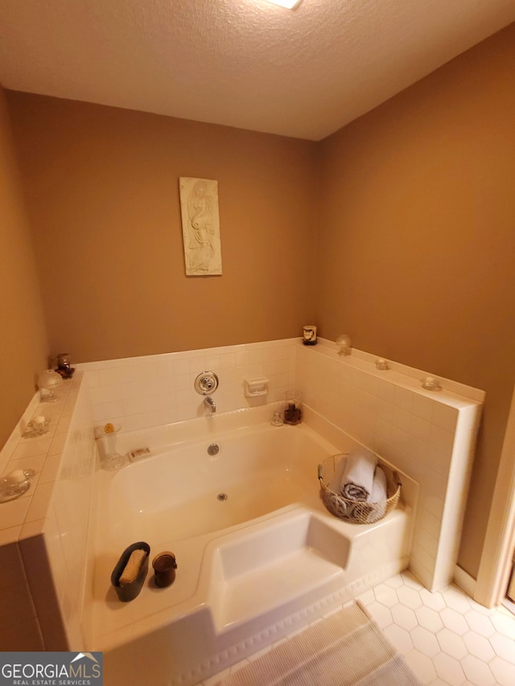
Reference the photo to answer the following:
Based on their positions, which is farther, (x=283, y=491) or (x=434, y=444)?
(x=283, y=491)

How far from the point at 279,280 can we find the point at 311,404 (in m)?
0.95

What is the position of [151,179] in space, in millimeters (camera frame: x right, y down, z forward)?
(-618, -953, 1723)

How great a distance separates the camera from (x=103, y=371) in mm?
1796

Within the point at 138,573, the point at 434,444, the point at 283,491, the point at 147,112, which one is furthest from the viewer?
the point at 283,491

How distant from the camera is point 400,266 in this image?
1.58m

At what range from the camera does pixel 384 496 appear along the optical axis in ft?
4.52

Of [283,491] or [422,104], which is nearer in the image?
[422,104]

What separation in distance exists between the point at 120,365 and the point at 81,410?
433 mm

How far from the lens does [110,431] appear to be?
1772 mm

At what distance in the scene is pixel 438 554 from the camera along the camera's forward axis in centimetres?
135

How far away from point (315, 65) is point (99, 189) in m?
1.23

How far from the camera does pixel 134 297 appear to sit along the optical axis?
5.91 feet

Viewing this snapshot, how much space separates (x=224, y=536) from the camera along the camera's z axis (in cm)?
130

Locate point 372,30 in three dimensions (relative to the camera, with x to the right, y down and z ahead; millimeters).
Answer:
(431, -1167, 1101)

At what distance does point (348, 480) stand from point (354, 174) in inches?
69.0

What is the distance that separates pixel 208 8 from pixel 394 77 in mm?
895

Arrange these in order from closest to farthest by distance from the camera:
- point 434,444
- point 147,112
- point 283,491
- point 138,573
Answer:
point 138,573 → point 434,444 → point 147,112 → point 283,491

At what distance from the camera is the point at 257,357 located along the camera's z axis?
7.22 feet

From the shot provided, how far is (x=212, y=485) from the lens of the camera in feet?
6.67

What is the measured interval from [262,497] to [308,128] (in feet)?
7.98

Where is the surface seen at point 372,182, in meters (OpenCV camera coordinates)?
(0.66, -0.93, 1.70)

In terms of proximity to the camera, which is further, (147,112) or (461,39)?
(147,112)
